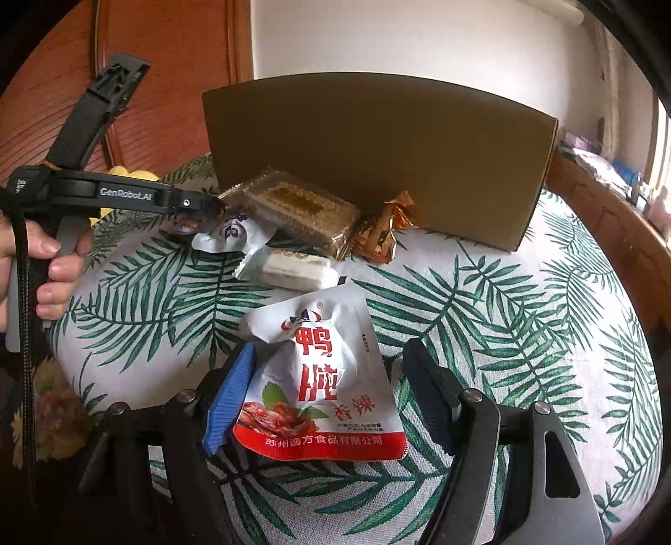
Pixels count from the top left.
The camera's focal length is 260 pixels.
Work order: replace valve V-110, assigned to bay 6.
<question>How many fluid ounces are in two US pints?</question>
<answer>Two US pints hold 32 US fluid ounces.</answer>
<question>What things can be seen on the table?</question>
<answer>Wrapped snacks and a brown box</answer>
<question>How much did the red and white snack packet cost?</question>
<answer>The photo doesn't show what the packet cost, so I can't tell.</answer>
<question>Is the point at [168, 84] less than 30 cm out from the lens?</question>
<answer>no</answer>
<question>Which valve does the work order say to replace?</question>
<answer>The work order says to replace valve V-110.</answer>
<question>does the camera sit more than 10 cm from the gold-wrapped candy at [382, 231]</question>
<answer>yes</answer>
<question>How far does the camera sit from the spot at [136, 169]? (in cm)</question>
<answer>64.7</answer>
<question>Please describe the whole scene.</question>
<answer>Several packaged snacks sit on a table covered with a white cloth printed with green leaves, in front of a brown box. Black gripper jaws reach in from the bottom, and a hand on the left holds another black gripper tool. Reddish wood and a pale wall are visible behind the table.</answer>
